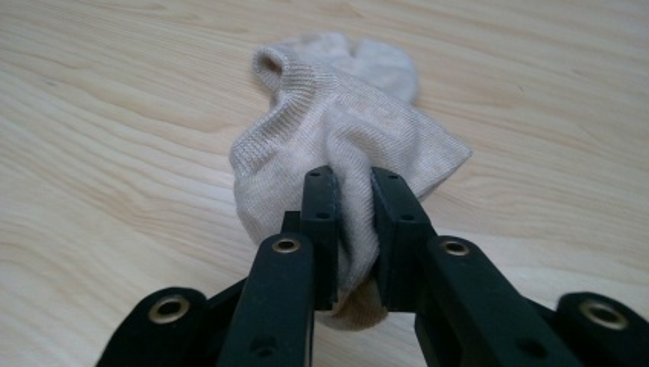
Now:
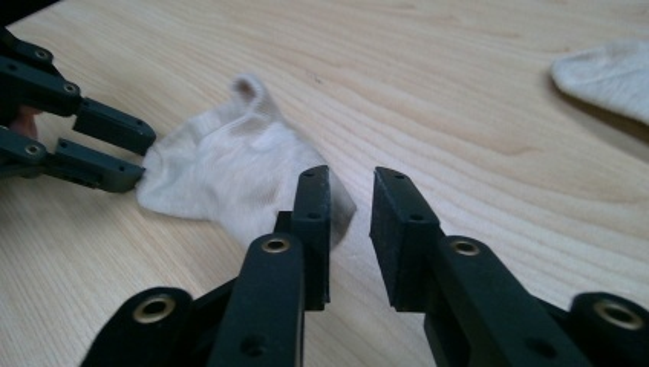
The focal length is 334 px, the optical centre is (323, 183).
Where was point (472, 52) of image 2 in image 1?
[203, 47]
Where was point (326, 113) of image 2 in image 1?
[52, 115]
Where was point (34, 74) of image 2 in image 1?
moved
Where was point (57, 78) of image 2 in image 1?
moved
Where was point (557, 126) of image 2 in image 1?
[254, 103]
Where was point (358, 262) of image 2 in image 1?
[53, 244]
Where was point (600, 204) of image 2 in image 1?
hidden
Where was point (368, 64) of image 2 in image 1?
[105, 65]
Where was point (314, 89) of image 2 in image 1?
[45, 92]
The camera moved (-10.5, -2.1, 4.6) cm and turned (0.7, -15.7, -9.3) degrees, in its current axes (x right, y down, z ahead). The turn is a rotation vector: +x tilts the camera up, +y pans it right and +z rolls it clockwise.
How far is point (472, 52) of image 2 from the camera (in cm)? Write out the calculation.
In image 1: (203, 47)
Lens distortion: small
Without the rotation = (203, 47) rotated by (-0.7, 15.7, 9.3) degrees = (321, 49)
Parallax in x = 321 - 472 = -151 px
Pixels from centre = 321 - 323 = -2 px
Depth = (focal length * move right - pixels from centre * move ahead) / parallax = (334 * (-10.5) - (-2) * 4.6) / (-151) = (-3507 - (-9.2)) / (-151) = -3497.8 / (-151) = 23.2 cm
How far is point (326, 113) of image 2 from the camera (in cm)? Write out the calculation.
In image 1: (52, 115)
Lens distortion: small
Without the rotation = (52, 115) rotated by (-0.7, 15.7, 9.3) degrees = (190, 100)
Parallax in x = 190 - 326 = -136 px
Pixels from centre = 190 - 323 = -133 px
Depth = (focal length * move right - pixels from centre * move ahead) / parallax = (334 * (-10.5) - (-133) * 4.6) / (-136) = (-3507 - (-611.8)) / (-136) = -2895.2 / (-136) = 21.3 cm
